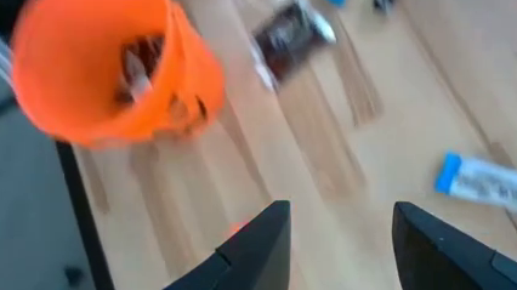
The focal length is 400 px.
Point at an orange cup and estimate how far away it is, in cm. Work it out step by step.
Position in the image: (102, 5)
Edge pixels: (29, 117), (182, 12)
Size in pixels = sqrt((182 - 29)**2 + (117 - 12)**2) = 186 px
True size ~ 14.5 cm
Depth = focal length * true size / size in pixels = 400 * 14.5 / 186 = 31.2 cm
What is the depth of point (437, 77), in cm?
34.0
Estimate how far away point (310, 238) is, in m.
0.35
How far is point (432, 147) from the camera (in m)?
0.33
